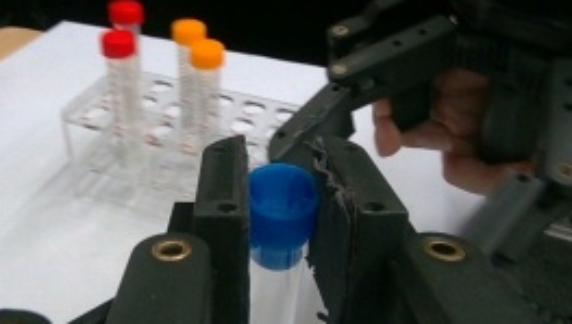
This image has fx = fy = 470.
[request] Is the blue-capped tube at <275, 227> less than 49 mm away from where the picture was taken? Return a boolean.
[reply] false
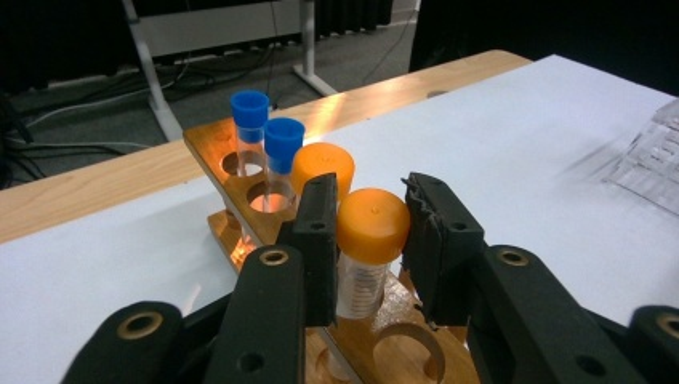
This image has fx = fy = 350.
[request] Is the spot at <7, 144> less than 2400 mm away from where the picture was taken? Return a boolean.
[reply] true
